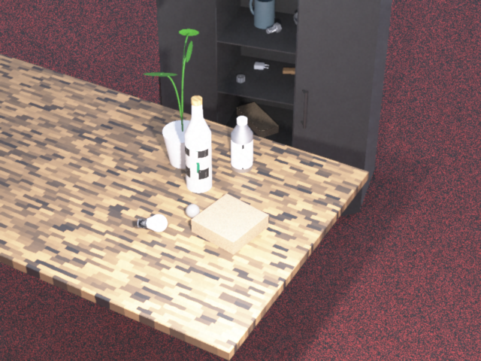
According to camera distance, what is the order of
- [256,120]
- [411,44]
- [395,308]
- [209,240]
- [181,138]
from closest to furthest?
[209,240]
[181,138]
[395,308]
[256,120]
[411,44]

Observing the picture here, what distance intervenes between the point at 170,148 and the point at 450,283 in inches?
50.90

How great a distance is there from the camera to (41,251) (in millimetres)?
2632

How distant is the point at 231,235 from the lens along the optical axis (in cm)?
261.9

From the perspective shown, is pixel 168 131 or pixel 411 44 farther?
pixel 411 44

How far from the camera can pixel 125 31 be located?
5117 millimetres

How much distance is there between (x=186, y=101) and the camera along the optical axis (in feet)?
11.981

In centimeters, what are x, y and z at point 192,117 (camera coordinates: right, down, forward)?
(-13.4, -17.6, 271.5)

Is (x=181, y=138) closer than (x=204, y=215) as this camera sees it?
No

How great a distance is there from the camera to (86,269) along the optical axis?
8.447 ft

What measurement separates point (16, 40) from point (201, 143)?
102.61 inches

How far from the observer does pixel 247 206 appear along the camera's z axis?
2718 millimetres

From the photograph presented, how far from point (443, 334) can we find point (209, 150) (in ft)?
3.858

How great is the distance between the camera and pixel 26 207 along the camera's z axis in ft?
9.137

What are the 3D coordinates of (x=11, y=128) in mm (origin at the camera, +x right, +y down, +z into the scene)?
(-733, -167, 3107)

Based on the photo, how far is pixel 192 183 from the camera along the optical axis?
2826 millimetres

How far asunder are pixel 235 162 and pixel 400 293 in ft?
3.252
